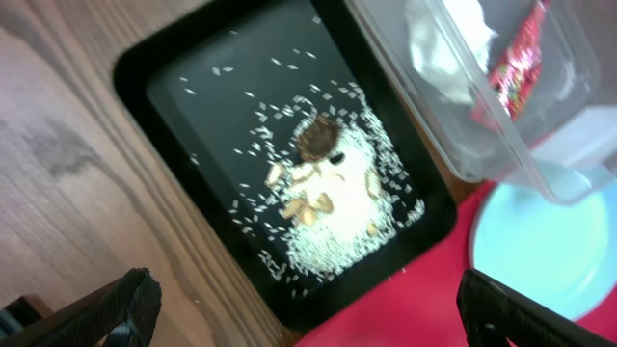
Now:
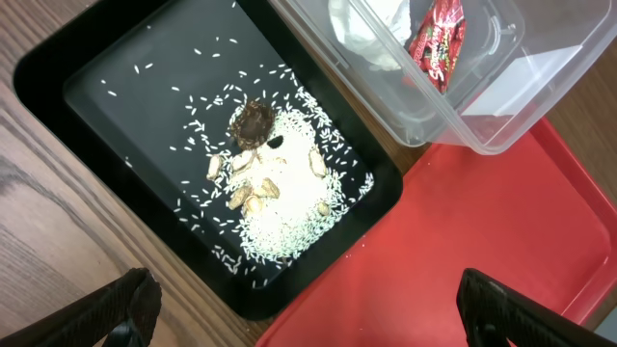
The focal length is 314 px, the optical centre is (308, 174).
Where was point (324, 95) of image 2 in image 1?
[389, 120]
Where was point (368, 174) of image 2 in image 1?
[420, 202]
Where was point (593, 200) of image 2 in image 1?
out of view
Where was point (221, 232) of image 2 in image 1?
[270, 238]
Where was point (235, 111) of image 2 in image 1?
[302, 123]
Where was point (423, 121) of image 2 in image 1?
[482, 157]
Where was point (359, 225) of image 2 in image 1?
[402, 250]
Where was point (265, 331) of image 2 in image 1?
[297, 341]
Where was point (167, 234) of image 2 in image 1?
[224, 235]
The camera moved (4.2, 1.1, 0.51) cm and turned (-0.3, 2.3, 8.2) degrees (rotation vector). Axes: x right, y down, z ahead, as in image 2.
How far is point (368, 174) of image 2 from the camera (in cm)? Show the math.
In image 1: (420, 202)
Lens distortion: small
With the camera's turn undone = (420, 202) rotated by (0.3, -2.3, -8.2) degrees = (409, 185)
Parallax in x = 409 - 368 = 41 px
Pixels from centre = 409 - 308 = 101 px
Depth = (focal length × move right - pixels from centre × move ahead) / parallax = (314 × 4.2 - 101 × 0.51) / 41 = (1318.8 - 51.51) / 41 = 1267.29 / 41 = 30.9 cm
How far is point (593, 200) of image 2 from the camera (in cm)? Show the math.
In image 1: out of view, so can't triangulate
Depth ≈ 36.4 cm
